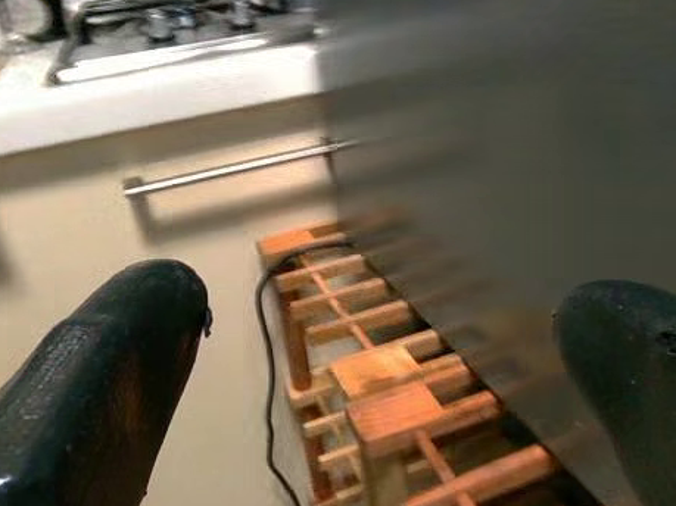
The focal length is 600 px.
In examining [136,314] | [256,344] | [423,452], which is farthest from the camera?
[256,344]

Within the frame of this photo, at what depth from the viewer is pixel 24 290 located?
0.505 metres

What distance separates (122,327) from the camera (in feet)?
0.243

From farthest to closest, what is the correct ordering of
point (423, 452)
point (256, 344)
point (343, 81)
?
point (256, 344) > point (343, 81) > point (423, 452)

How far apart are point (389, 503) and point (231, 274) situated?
0.274 meters

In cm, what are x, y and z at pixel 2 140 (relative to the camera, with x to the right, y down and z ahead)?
(-25.3, -8.5, 44.6)

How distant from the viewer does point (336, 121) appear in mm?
472

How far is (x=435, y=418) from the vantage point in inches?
13.37

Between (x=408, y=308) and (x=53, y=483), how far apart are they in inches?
15.54

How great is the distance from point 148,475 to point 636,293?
7.3cm

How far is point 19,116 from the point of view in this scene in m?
0.445

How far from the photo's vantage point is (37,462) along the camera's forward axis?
0.186 feet

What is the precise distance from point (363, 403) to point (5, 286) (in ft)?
1.090

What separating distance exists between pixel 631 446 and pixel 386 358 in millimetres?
307

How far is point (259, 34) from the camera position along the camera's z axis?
1.726 feet

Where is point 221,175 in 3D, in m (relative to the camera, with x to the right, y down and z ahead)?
(-0.099, -0.066, 0.504)

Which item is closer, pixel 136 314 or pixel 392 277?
pixel 136 314

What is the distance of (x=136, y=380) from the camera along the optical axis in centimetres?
7.4

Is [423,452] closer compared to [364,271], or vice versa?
[423,452]

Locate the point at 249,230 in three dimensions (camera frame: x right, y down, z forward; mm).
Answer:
(-81, -21, 544)

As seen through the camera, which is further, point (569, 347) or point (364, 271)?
point (364, 271)

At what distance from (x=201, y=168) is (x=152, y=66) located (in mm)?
92

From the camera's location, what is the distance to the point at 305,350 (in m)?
0.590
